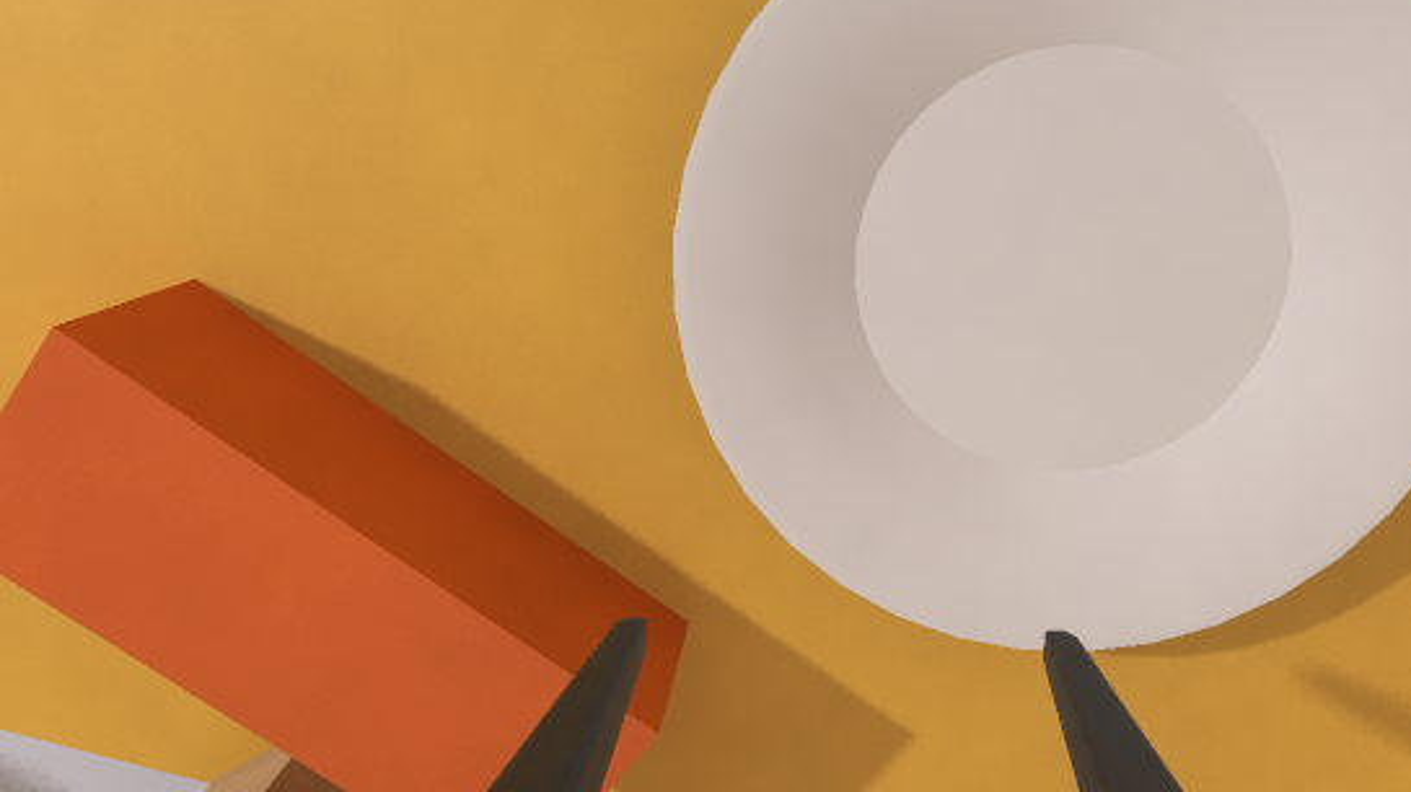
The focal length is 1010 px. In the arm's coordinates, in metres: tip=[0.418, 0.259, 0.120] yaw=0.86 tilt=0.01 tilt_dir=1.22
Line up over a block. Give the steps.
Block: pixel (301, 552)
Spot straight below the gripper: (844, 418)
Offset right in the image ≈ -0.090 m
Offset up in the image ≈ -0.017 m
Image right, in the arm's axes = (cos(yaw), sin(yaw)) = (cos(0.86), sin(0.86)) = (0.652, 0.758)
Image up, in the arm's axes = (-sin(yaw), cos(yaw)) = (-0.758, 0.652)
Move = offset right · image right + offset up · image up = -0.090 · (0.652, 0.758) + (-0.017) · (-0.758, 0.652) = (-0.046, -0.079) m
New position = tip + move = (0.418, 0.259) + (-0.046, -0.079) = (0.372, 0.180) m
Length of the move = √((-0.046)² + (-0.079)²) = 0.091 m
Lined up to begin with (within 0.02 m)? 0.091 ≥ 0.02, so no
